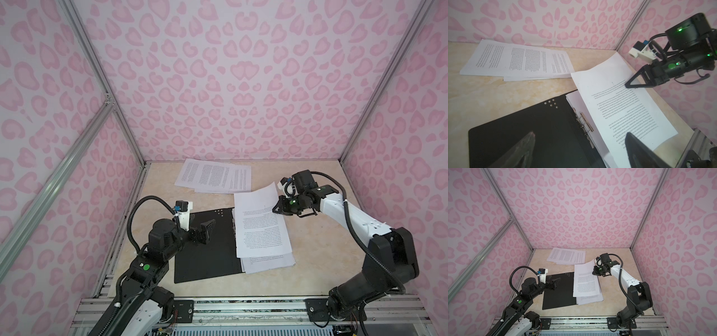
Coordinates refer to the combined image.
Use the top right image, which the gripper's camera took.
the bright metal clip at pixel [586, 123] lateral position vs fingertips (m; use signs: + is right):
0.027
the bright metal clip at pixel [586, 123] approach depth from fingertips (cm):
17.0
